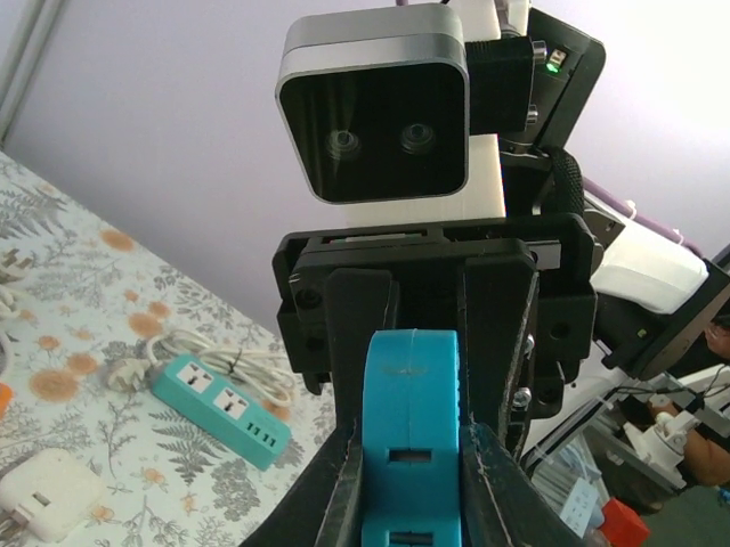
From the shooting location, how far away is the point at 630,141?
66.6cm

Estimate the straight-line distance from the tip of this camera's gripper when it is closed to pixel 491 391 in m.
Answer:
0.027

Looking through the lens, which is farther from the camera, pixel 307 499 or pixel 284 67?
pixel 284 67

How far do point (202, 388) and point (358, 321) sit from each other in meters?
0.484

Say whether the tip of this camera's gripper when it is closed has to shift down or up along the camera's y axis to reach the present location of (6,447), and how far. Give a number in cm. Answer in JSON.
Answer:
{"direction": "down", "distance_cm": 11.1}

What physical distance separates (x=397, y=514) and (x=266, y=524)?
1.15 inches

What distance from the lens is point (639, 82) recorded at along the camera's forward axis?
63.8 cm

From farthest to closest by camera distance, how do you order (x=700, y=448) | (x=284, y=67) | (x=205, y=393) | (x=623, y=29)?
(x=700, y=448), (x=623, y=29), (x=205, y=393), (x=284, y=67)

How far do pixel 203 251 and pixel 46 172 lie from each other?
0.271 meters

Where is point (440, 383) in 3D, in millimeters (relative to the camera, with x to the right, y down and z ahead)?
(13, 19, 84)

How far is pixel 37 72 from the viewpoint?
0.755 meters

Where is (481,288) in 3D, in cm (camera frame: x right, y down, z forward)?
(3.1, 0.4, 12.9)

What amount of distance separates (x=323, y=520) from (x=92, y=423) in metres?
0.514

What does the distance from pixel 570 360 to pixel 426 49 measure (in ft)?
0.370

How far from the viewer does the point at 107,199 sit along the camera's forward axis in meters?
0.804

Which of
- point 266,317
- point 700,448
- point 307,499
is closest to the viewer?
point 307,499

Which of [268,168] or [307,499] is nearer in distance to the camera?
[307,499]

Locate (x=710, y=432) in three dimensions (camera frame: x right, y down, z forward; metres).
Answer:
(0.634, 0.292, 0.855)

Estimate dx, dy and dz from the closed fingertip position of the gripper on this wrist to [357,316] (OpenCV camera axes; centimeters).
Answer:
(-1.1, -2.3, 3.5)

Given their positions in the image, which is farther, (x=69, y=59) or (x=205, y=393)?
(x=69, y=59)

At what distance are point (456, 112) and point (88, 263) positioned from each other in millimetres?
672

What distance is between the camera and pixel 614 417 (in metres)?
1.369

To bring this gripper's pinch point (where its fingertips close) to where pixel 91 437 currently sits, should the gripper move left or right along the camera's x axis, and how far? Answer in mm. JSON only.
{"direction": "left", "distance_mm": 265}

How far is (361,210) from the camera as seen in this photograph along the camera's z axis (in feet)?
0.514

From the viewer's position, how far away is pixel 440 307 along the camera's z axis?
0.472 ft

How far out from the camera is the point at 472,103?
121mm

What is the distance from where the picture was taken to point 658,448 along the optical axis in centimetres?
129.1
